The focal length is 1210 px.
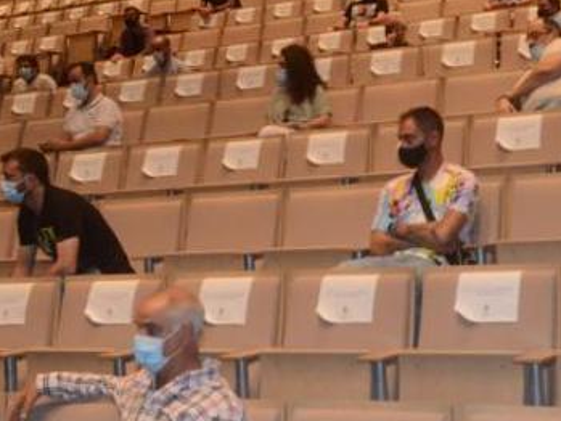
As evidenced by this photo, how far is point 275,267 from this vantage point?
15.3 feet

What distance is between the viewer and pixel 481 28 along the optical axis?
7.33 m

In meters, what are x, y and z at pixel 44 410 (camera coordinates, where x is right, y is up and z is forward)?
(-0.58, -0.49, 3.13)

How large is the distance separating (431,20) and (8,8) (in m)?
6.50

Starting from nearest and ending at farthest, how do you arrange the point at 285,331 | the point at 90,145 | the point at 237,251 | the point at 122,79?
the point at 285,331 < the point at 237,251 < the point at 90,145 < the point at 122,79

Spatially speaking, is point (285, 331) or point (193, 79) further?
point (193, 79)

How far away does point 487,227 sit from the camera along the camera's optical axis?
4.33 metres

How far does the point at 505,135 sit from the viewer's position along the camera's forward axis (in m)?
5.00

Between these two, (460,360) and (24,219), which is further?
(24,219)

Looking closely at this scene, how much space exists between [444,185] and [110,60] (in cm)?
514

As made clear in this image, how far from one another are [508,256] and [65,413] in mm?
1658

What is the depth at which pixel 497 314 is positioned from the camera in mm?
3397

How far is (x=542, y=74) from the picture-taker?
518cm

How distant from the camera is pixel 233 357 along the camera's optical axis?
3490 mm

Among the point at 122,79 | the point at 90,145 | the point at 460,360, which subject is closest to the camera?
the point at 460,360

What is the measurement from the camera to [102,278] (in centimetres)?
425

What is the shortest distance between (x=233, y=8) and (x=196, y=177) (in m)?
4.18

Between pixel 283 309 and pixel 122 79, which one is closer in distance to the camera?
pixel 283 309

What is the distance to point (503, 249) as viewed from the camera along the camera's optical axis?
13.4 ft

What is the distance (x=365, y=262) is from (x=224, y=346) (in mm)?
550

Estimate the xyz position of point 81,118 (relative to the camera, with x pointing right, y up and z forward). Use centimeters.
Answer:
(-107, 50, 677)

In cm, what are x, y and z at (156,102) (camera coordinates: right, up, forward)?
(-73, 65, 745)

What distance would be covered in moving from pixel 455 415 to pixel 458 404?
106 mm
